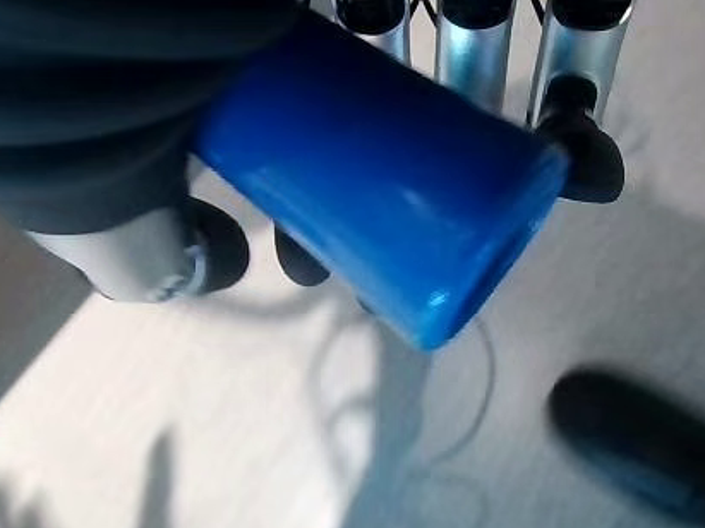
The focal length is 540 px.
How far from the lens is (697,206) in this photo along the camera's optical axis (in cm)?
38.9

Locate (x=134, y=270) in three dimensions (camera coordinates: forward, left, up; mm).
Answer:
(91, 35, -1)

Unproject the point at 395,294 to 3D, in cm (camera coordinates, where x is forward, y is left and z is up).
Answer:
(8.0, -0.6, -0.4)

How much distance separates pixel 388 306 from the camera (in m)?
0.083

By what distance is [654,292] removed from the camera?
1.237 ft

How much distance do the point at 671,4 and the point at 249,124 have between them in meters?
0.493

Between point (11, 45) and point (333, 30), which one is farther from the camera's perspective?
point (333, 30)

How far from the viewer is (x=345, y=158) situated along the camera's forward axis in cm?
8.0

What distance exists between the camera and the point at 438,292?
0.249ft

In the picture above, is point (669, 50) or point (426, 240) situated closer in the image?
point (426, 240)

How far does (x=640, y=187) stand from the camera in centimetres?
39.5

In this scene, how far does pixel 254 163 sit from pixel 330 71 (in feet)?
0.061

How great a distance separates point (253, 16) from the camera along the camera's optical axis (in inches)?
2.42

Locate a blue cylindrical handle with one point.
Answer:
(379,204)

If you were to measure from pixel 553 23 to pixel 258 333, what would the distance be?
303 millimetres

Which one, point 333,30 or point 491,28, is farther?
point 491,28

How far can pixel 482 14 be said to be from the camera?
122mm

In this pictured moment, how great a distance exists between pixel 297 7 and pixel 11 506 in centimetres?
40.6
